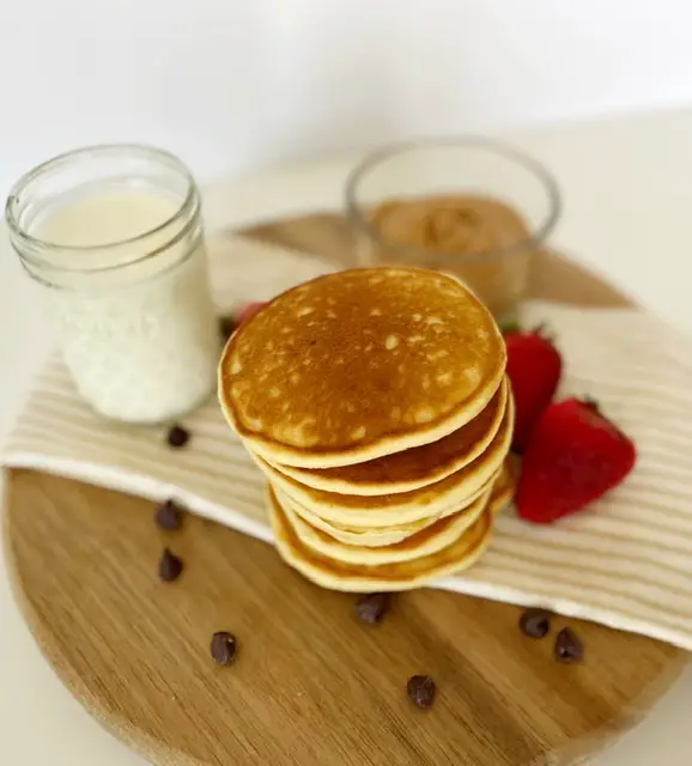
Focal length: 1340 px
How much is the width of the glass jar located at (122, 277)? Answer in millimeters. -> 59 millimeters
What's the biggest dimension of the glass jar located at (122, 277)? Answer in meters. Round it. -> 0.10 meters
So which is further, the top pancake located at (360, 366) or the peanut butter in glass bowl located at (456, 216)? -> The peanut butter in glass bowl
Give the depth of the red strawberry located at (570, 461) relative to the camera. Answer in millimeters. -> 455 millimeters
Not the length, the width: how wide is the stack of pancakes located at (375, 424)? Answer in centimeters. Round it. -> 10 centimeters
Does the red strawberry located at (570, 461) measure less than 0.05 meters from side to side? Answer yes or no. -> Yes
